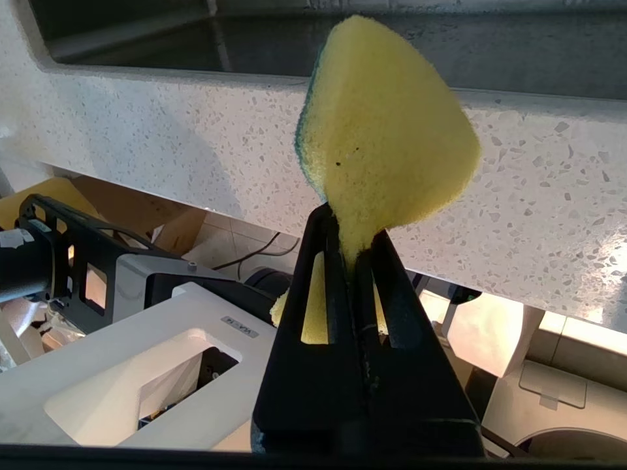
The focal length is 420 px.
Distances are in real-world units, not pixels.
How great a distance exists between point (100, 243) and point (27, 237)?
107mm

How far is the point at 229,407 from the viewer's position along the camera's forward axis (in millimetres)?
303

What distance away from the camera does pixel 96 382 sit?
30.3cm

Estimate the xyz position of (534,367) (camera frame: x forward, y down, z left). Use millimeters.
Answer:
(1174, 367, -613)

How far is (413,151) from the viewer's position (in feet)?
0.42

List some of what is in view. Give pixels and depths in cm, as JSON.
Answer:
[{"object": "yellow-green sponge", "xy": [386, 130], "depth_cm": 12.7}]

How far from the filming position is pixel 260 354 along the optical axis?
36.7 centimetres

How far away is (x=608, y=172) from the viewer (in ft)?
0.56

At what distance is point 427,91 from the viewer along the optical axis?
0.427 ft

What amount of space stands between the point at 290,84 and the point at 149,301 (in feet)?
1.08

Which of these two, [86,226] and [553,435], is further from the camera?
[553,435]

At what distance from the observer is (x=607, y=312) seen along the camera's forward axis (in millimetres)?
196

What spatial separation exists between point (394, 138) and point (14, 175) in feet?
10.43

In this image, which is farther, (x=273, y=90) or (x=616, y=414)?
(x=616, y=414)

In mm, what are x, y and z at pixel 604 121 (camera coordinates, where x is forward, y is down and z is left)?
(162, -43, -111)

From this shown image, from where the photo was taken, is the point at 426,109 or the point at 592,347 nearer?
the point at 426,109

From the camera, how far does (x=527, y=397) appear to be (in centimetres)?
108.8

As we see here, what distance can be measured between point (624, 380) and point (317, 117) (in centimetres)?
132.1
